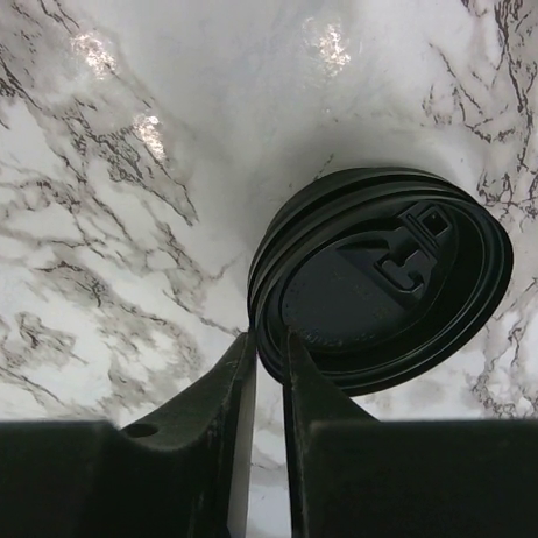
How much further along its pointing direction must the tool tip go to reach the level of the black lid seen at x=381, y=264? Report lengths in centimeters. 3.3
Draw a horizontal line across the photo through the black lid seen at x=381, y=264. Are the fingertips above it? no
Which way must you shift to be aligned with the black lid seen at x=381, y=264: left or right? right
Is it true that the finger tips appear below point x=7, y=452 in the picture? no
